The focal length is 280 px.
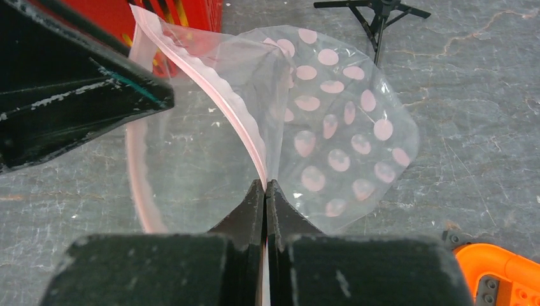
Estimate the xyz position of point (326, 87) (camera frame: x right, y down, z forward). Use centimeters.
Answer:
(8.3, -9.5, 39.5)

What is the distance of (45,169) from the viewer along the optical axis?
14.78 inches

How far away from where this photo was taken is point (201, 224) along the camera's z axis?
34.7cm

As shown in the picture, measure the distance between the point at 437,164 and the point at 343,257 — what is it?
1.315ft

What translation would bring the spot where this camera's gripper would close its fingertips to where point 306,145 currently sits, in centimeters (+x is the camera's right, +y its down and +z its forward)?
(5.1, -2.7, 21.0)

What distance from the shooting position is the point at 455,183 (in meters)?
0.359

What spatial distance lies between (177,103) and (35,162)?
0.302m

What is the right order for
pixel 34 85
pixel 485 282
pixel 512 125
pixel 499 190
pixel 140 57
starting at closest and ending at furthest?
pixel 34 85 → pixel 140 57 → pixel 485 282 → pixel 499 190 → pixel 512 125

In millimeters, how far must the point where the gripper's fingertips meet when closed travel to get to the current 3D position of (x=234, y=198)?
217

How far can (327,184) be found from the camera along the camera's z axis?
351mm

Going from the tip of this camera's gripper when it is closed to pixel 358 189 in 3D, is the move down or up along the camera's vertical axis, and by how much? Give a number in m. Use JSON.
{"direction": "down", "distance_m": 0.028}

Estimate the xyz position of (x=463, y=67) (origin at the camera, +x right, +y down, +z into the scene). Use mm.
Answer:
(299, -132, 419)

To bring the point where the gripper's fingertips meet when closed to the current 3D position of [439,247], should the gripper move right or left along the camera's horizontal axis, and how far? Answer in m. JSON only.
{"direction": "right", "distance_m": 0.023}

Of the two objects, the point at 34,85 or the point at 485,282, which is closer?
the point at 34,85

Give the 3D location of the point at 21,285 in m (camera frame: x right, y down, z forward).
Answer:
(-0.295, 0.158, 0.327)

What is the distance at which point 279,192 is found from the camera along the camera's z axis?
122 millimetres

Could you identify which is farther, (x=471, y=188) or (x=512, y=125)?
(x=512, y=125)

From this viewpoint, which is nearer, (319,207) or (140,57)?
(140,57)

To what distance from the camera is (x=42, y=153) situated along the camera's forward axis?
0.382 ft

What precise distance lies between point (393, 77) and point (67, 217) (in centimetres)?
49.5

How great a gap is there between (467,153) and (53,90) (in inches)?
17.50

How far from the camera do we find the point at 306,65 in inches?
16.24

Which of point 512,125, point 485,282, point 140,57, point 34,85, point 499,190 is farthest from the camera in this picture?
point 512,125

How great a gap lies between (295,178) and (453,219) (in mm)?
205

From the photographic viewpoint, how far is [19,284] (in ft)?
1.077

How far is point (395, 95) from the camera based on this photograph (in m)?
0.401

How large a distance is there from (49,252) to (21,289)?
0.153 feet
